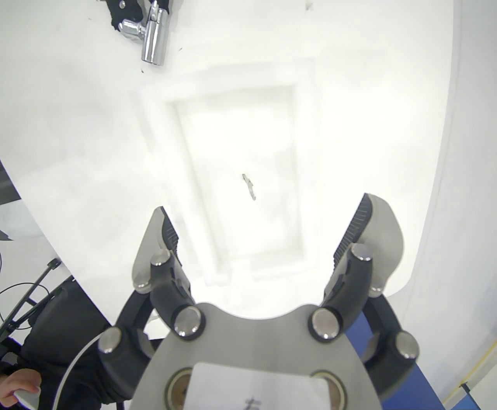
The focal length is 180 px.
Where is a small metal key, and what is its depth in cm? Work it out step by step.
Location: (250, 187)
Edges: (244, 174), (255, 199)
Apparent size = √((255 − 244)² + (199 − 174)²) = 27 px
True size ≈ 4.3 cm
Distance = focal length × true size ÷ apparent size = 180 × 4.3 ÷ 27 = 28.7 cm
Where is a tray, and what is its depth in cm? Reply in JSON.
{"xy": [155, 115], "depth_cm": 21.6}
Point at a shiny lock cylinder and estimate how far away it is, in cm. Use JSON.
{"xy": [153, 39], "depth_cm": 18.1}
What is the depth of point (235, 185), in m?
0.263
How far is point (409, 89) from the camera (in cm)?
22.6
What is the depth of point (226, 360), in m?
0.050
